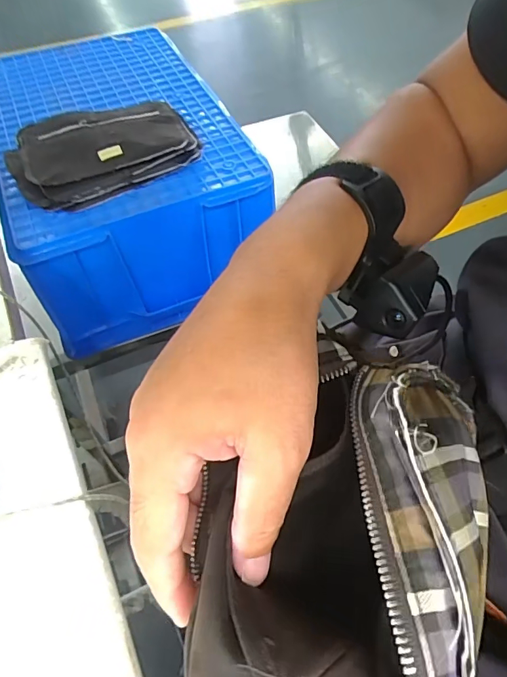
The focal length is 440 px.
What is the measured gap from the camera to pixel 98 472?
942 mm

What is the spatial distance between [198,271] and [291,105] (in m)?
1.931

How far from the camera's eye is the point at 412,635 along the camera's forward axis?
0.137 m

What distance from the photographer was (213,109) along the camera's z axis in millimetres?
646

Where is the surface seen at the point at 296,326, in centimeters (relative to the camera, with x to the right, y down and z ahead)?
(1.7, -0.5, 17.4)

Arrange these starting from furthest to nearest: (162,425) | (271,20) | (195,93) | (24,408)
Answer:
(271,20), (195,93), (24,408), (162,425)

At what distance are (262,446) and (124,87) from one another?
2.304 ft

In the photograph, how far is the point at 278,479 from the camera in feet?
0.567

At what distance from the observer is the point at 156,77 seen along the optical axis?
698 millimetres

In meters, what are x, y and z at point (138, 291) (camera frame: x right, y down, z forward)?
(-0.158, -0.065, 0.608)

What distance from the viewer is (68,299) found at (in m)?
0.573

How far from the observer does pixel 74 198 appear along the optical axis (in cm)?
52.0

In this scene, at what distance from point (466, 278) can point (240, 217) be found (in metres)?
0.330

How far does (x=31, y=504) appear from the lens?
0.274m

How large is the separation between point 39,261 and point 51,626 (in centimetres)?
71.1

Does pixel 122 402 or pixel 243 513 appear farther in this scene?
pixel 122 402

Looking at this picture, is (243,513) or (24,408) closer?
(243,513)

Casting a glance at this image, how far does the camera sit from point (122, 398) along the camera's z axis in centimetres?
113.7

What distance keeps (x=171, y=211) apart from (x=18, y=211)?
183 mm

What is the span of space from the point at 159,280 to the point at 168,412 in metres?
0.478

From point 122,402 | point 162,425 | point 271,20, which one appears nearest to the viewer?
point 162,425

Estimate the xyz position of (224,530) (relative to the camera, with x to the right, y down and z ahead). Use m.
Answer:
(-0.012, 0.080, 0.184)

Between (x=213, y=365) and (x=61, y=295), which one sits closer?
(x=213, y=365)
